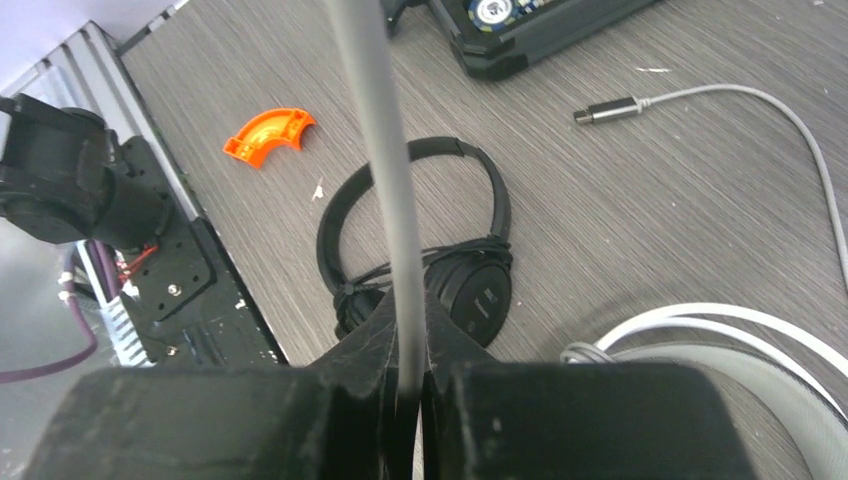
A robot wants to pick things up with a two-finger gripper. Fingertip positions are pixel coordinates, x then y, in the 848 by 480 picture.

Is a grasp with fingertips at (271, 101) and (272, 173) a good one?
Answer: Yes

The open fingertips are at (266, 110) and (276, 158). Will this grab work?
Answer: Yes

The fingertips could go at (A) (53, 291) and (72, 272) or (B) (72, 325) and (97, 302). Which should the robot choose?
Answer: B

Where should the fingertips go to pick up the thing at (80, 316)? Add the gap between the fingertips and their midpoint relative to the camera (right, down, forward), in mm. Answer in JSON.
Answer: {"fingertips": [[74, 324], [93, 302]], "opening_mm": 27, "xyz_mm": [-318, 65, 407]}

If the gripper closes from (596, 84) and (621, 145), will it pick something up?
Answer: Yes

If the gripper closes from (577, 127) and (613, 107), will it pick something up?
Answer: No

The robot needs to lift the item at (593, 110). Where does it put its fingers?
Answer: [[617, 91], [630, 131]]

